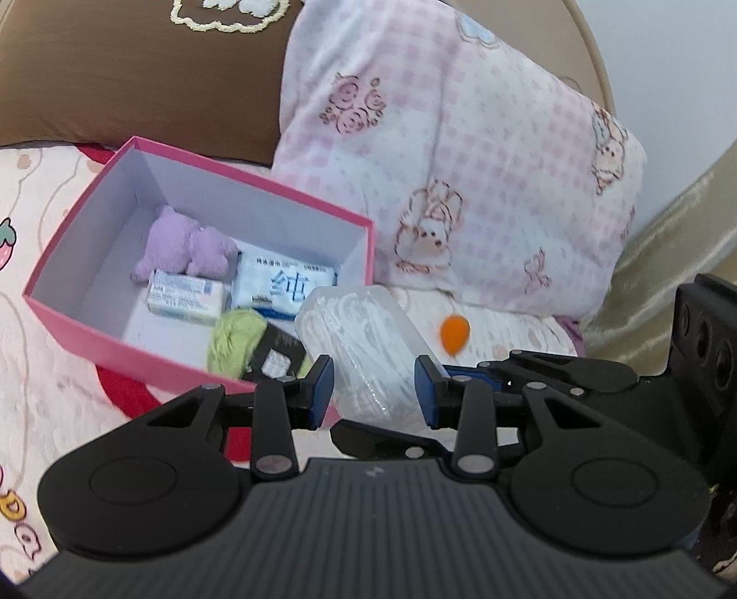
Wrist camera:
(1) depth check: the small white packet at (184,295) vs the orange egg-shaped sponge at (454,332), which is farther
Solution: the orange egg-shaped sponge
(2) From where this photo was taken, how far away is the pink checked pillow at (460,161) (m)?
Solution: 0.372 m
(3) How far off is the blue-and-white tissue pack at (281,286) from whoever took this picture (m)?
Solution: 0.333 m
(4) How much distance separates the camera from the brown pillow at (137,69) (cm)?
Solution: 26.3 cm
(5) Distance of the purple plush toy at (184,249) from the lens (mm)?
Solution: 287 mm
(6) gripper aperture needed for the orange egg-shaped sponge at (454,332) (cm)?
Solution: 4.3 cm
